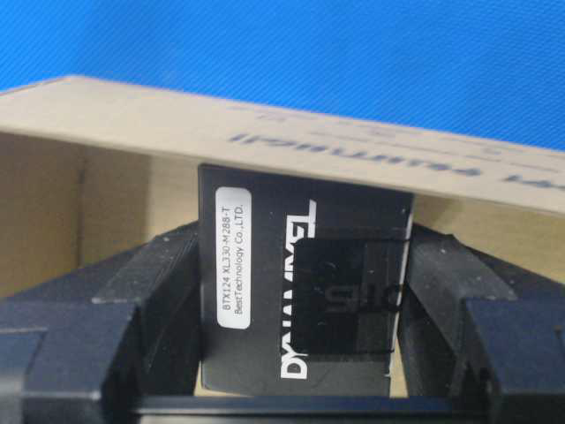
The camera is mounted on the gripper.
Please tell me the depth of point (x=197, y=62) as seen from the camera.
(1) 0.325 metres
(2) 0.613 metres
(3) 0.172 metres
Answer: 3
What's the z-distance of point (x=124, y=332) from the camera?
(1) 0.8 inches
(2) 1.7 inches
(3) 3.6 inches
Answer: 3
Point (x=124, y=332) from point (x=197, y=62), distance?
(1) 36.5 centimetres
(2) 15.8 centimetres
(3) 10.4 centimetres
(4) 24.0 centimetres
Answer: 3
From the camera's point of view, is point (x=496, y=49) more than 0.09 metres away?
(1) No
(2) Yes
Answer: 2
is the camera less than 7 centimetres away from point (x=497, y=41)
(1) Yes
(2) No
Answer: 2
